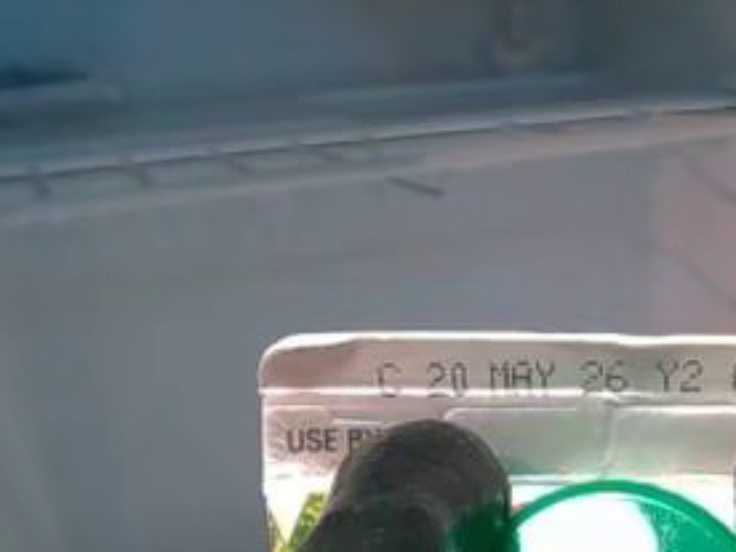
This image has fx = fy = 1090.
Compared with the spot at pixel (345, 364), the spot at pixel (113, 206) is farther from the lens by 8.2 in.
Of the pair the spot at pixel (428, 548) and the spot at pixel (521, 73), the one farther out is the spot at pixel (521, 73).
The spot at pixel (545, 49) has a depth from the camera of 24.2 in.
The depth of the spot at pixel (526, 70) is 24.2 in.
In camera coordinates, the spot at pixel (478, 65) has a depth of 23.7 in.
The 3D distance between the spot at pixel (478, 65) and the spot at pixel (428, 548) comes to 21.6 in.
